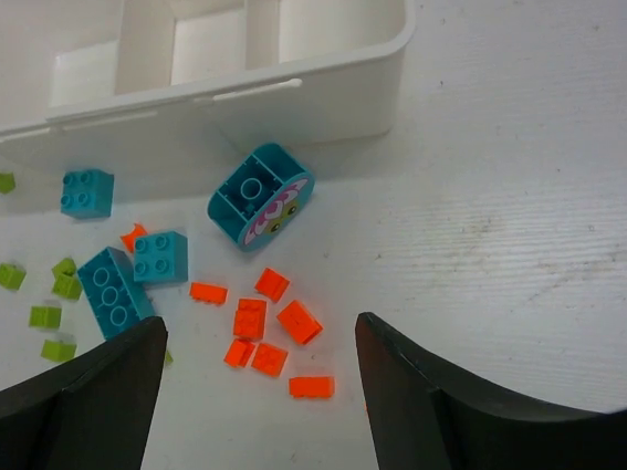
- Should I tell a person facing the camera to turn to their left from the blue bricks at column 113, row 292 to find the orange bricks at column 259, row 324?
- yes
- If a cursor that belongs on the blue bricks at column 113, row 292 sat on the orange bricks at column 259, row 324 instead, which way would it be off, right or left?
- right
